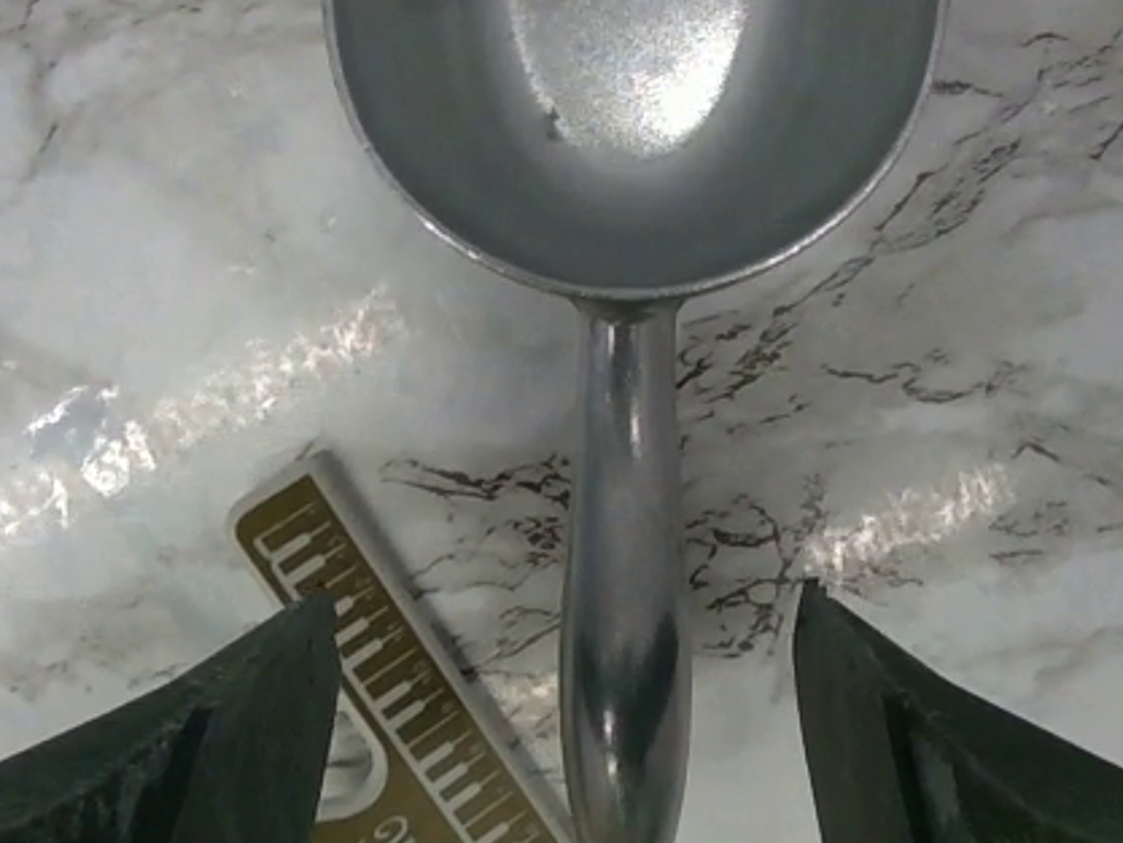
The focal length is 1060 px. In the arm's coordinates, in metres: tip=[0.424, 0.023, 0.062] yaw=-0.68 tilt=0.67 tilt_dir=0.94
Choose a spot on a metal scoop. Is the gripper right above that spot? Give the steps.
Metal scoop: pixel (634, 57)
Spot straight below the gripper: (567, 614)
Offset right in the picture: about 0.010 m
Offset up in the picture: about 0.084 m
Picture right, in the arm's axes = (cos(yaw), sin(yaw)) = (cos(-0.68), sin(-0.68)) = (0.778, -0.629)
Picture up, in the arm's axes = (-sin(yaw), cos(yaw)) = (0.629, 0.778)
Move = offset right * picture right + offset up * picture up = 0.010 * (0.778, -0.629) + 0.084 * (0.629, 0.778) = (0.061, 0.059) m
Goal = tip + move = (0.424, 0.023) + (0.061, 0.059) = (0.485, 0.082) m
Length of the move = sqrt(0.061^2 + 0.059^2) = 0.085 m
Lined up (within 0.02 m)? 0.085 >= 0.02, so no
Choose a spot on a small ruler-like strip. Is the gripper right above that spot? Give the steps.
Small ruler-like strip: pixel (305, 537)
Spot straight below the gripper: (567, 614)
Offset right in the picture: about -0.049 m
Offset up in the picture: about 0.004 m
Picture right, in the arm's axes = (cos(yaw), sin(yaw)) = (cos(-0.68), sin(-0.68)) = (0.778, -0.629)
Picture up, in the arm's axes = (-sin(yaw), cos(yaw)) = (0.629, 0.778)
Move = offset right * picture right + offset up * picture up = -0.049 * (0.778, -0.629) + 0.004 * (0.629, 0.778) = (-0.036, 0.034) m
Goal = tip + move = (0.424, 0.023) + (-0.036, 0.034) = (0.388, 0.057) m
Length of the move = sqrt((-0.036)^2 + 0.034^2) = 0.050 m
Lined up (within 0.02 m)? 0.050 >= 0.02, so no
